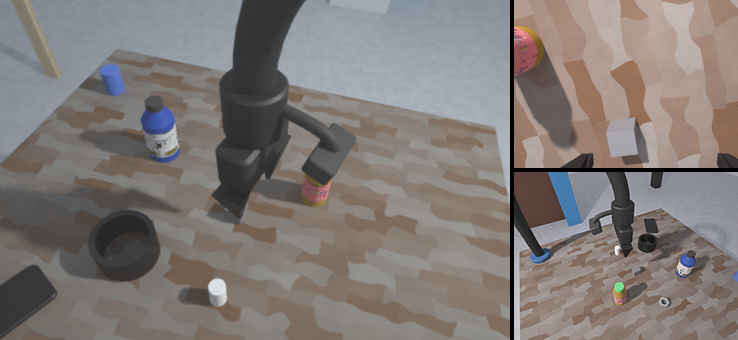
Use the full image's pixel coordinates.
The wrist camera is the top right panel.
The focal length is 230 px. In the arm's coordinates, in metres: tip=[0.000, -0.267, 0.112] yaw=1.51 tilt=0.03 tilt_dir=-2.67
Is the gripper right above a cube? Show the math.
Cube: pixel (622, 137)
Spot straight below the gripper: (651, 89)
Offset right in the picture ≈ -0.030 m
Offset up in the picture ≈ -0.042 m
Picture right, in the arm's axes = (cos(yaw), sin(yaw)) = (cos(1.51), sin(1.51)) = (0.061, 0.998)
Picture up, in the arm's axes = (-sin(yaw), cos(yaw)) = (-0.998, 0.061)
Move = offset right * picture right + offset up * picture up = -0.030 * (0.061, 0.998) + (-0.042) * (-0.998, 0.061) = (0.040, -0.033) m
Target = tip + move = (0.000, -0.267) + (0.040, -0.033) = (0.040, -0.300) m
Distance to move = sqrt(0.040^2 + (-0.033)^2) = 0.052 m
Lined up (within 0.02 m)? 0.052 >= 0.02, so no
